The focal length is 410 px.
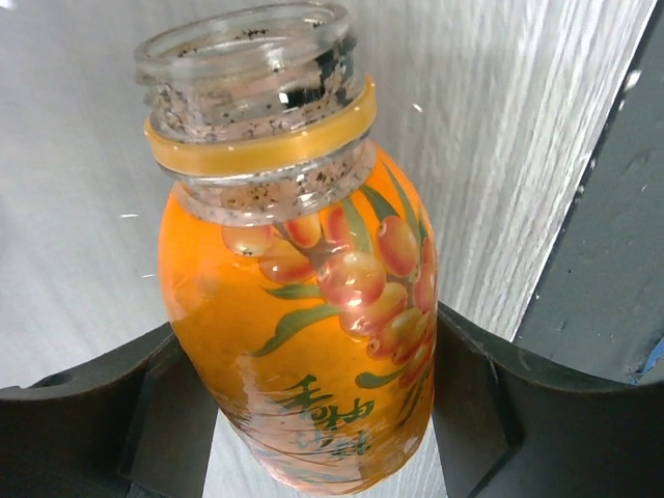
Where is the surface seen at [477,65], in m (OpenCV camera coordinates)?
(0.043, -0.055, 0.119)

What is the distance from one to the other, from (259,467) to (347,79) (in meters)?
0.32

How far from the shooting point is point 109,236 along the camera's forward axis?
0.18 meters

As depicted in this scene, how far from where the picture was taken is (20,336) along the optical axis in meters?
0.24

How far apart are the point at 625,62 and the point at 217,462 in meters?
0.35

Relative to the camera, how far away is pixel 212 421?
11.5 cm

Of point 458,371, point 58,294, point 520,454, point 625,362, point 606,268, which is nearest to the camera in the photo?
point 520,454

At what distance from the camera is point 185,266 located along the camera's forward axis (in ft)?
0.26

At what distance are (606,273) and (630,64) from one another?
8.0 centimetres

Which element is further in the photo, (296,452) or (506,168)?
(506,168)

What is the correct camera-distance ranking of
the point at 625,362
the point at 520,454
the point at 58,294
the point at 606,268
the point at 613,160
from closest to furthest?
the point at 520,454 → the point at 613,160 → the point at 606,268 → the point at 625,362 → the point at 58,294

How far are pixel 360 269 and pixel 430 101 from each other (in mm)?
77

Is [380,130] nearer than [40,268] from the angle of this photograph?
Yes

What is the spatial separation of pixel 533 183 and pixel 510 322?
0.07m

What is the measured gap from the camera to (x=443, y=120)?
131 mm

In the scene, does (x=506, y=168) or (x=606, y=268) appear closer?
(x=506, y=168)

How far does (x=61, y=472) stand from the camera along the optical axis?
0.06 meters

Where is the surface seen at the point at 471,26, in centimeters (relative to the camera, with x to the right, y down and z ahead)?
(3.9, -6.3, 11.3)

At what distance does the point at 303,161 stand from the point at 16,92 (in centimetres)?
13.5

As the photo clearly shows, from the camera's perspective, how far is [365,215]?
74 millimetres

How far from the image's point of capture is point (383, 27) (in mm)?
116

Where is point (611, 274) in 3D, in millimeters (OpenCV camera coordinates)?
(111, 9, 160)

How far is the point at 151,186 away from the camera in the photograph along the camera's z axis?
16.0cm
